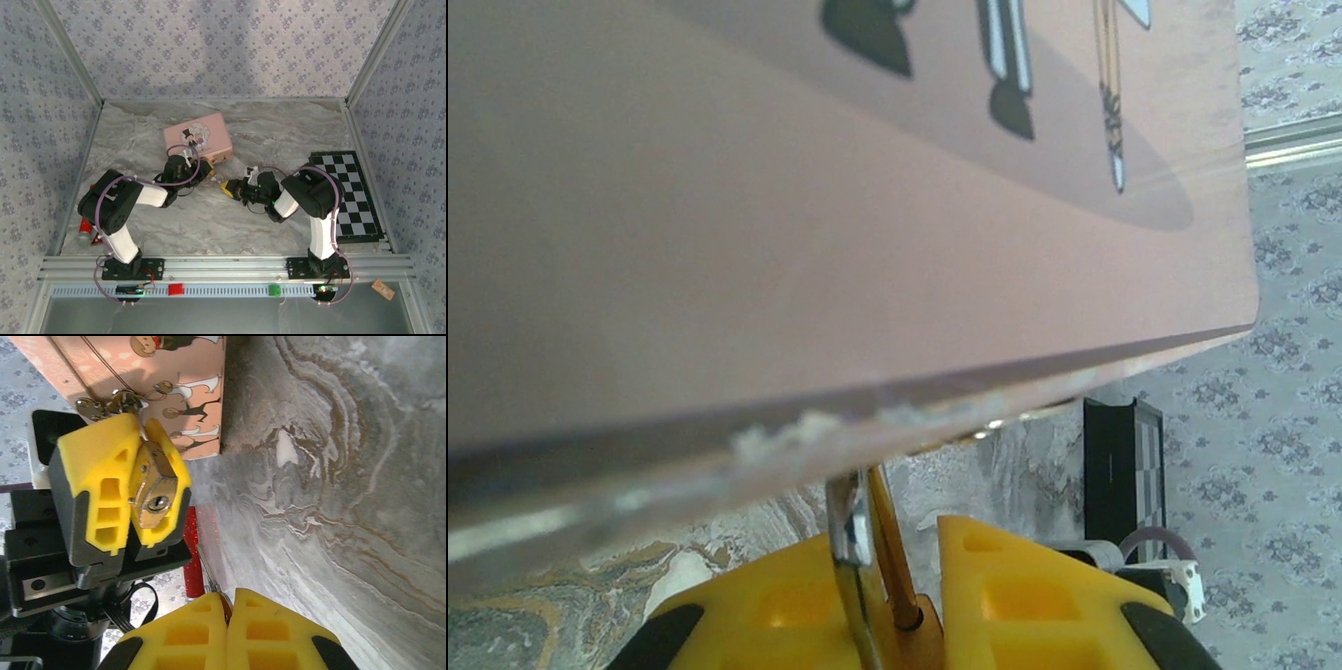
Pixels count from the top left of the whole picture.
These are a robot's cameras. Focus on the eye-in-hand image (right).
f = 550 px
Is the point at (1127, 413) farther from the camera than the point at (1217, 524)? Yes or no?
No
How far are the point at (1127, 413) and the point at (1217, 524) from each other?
Close to 0.302 m.
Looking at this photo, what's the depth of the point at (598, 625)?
Maybe 0.108 m.
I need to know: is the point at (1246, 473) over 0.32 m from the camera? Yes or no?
Yes
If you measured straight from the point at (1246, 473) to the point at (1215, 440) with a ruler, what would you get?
The distance is about 0.047 m.
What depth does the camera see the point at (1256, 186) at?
It's about 0.679 m away.
